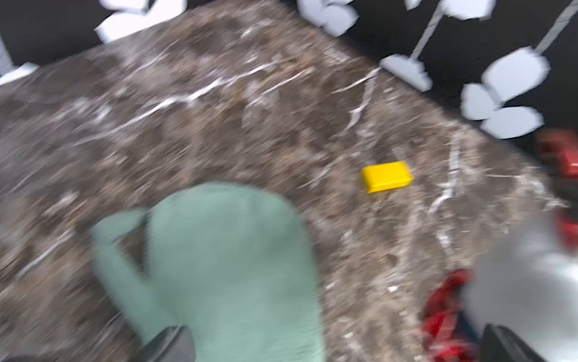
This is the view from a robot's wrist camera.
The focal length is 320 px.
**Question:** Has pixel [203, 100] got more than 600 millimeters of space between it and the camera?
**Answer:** no

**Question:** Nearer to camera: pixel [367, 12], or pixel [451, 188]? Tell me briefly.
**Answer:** Out of pixel [367, 12] and pixel [451, 188], closest to the camera is pixel [451, 188].

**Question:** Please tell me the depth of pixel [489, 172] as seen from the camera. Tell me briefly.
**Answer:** Pixel [489, 172] is at a depth of 440 millimeters.

